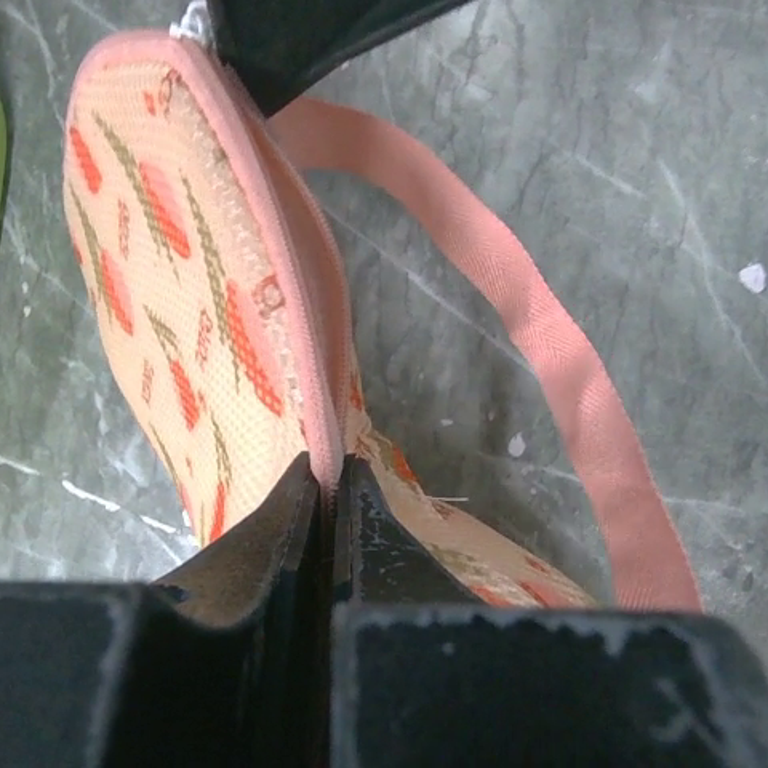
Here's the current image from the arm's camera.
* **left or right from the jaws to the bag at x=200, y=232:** Left.
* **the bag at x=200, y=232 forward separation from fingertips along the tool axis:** 4.8 centimetres.
